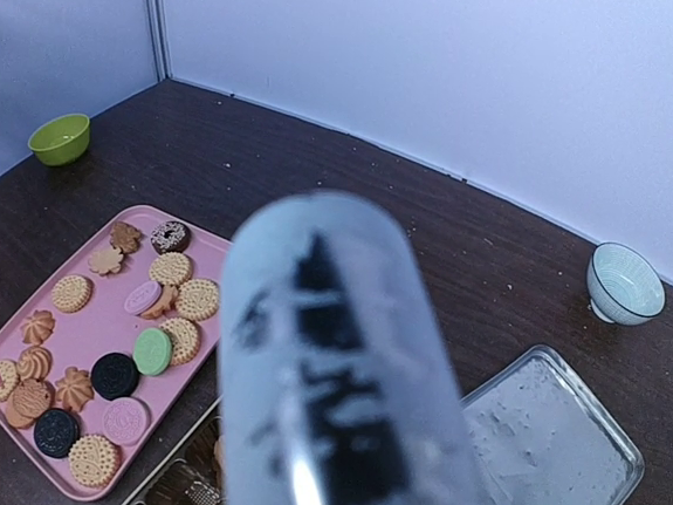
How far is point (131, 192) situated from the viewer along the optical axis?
0.50m

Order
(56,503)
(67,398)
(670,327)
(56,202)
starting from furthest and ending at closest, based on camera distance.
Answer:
(56,202)
(670,327)
(67,398)
(56,503)

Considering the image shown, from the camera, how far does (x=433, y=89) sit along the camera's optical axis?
1.728 ft

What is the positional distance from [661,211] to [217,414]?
59.8 cm

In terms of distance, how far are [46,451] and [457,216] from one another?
533mm

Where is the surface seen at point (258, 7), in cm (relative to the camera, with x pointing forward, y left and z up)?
(58.3, 13.4, 41.9)

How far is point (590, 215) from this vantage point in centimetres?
50.1

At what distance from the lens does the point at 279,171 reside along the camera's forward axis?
54.6 cm

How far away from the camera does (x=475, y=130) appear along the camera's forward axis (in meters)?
0.53

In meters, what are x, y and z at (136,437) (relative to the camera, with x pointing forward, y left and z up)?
(0.277, 0.166, -0.154)

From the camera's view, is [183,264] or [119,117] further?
[119,117]

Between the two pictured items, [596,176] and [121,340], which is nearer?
[121,340]

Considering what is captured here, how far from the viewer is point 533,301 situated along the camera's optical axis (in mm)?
419

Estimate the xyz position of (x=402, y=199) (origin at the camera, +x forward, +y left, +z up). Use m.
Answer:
(0.523, -0.087, 0.070)

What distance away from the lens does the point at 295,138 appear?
61.2 centimetres

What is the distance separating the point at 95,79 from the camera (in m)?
0.66

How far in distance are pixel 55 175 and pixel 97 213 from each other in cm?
15.7

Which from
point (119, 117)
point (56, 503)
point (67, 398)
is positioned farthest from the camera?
point (119, 117)

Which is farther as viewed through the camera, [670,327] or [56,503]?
[670,327]

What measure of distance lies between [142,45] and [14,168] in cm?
38.4

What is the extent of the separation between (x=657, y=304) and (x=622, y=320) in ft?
0.20

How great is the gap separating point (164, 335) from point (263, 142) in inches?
14.39

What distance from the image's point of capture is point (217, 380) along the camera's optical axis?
0.33 metres
